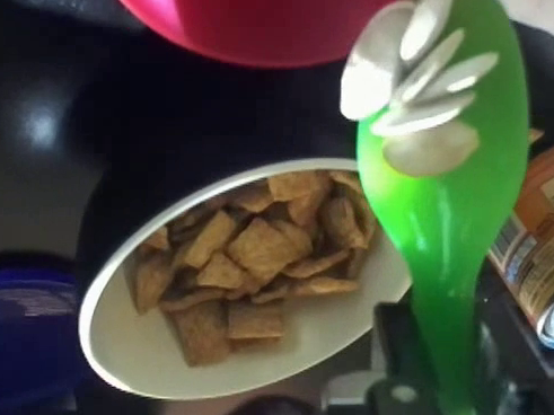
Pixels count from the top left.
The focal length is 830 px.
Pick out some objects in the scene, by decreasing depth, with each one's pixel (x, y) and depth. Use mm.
brown cereal square: [246, 320], 301 mm
brown cereal square: [201, 329], 300 mm
white bowl: [142, 355], 291 mm
brown cereal square: [152, 274], 287 mm
brown cereal square: [262, 249], 281 mm
brown cereal square: [220, 227], 276 mm

